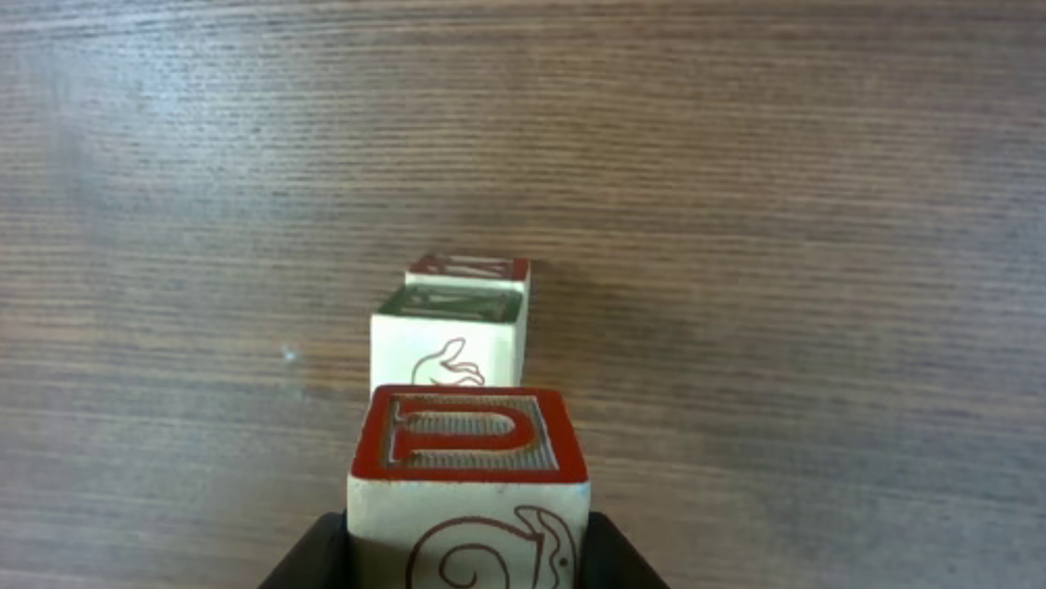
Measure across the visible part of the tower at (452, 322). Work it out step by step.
Actual size ≈ 3.2 cm
Opposite edges: (371, 322), (527, 322)
Apparent size = 527 - 371 = 156 px
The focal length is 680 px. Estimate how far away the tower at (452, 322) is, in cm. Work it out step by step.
Depth = focal length * actual size / apparent size = 680 * 3.2 / 156 = 13.9 cm
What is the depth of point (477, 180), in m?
0.19
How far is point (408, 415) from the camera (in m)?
0.10
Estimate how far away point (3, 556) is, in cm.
24.4
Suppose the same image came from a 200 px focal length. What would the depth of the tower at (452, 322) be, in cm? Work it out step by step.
Depth = focal length * actual size / apparent size = 200 * 3.2 / 156 = 4.1 cm
